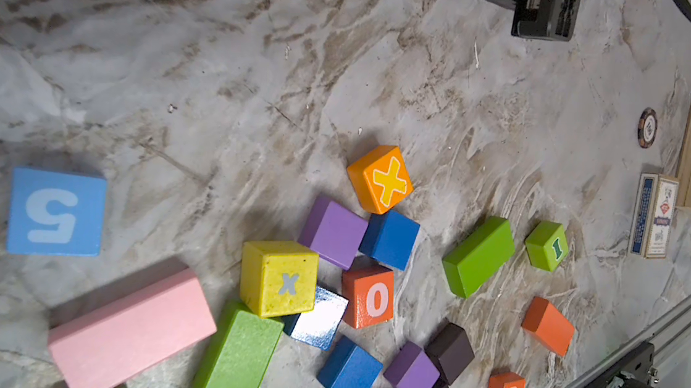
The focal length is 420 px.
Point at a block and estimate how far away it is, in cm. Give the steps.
Position in the image: (58, 202)
Edge pixels: (52, 254), (60, 172)
Size in the image = sqrt((60 - 52)^2 + (254 - 172)^2) = 82 px
Physical size ≈ 3.0 cm
Distance = focal length * physical size / size in the image = 420 * 3.0 / 82 = 15.4 cm
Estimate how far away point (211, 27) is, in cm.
19.6
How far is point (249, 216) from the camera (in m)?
0.218
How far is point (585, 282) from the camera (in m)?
0.429
